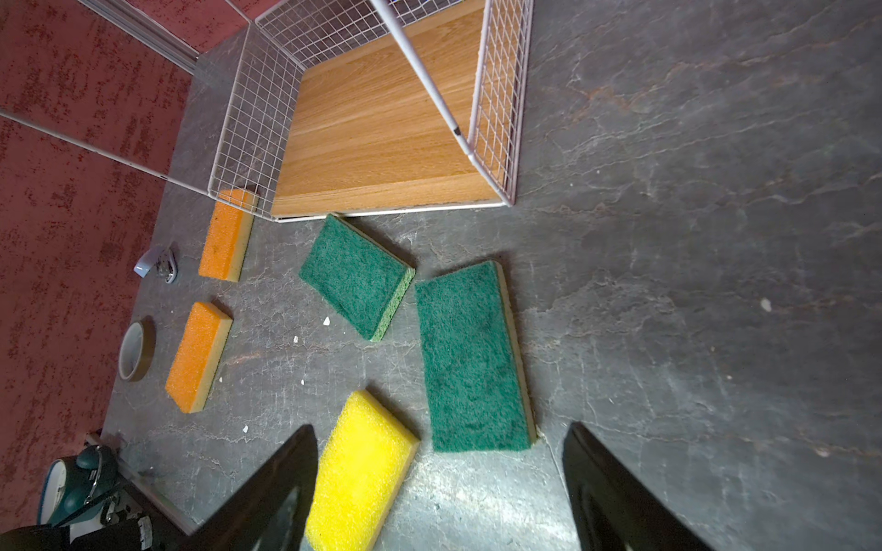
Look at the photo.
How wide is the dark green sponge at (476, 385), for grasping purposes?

Something like 7.1 cm.

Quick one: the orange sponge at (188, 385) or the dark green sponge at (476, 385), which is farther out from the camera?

The orange sponge is the more distant one.

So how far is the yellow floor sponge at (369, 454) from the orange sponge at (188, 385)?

Around 29.8 cm, point to point.

